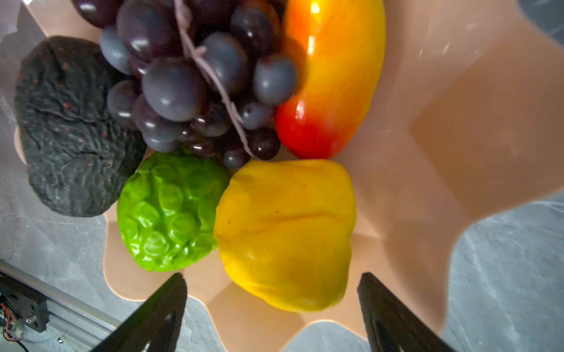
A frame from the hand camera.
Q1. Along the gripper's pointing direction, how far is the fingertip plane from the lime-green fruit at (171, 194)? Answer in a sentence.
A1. That'd be 21 millimeters.

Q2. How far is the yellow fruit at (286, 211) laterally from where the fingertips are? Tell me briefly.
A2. Just about 4 millimeters to the right.

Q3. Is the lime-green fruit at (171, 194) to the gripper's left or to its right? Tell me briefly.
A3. Left, no doubt.

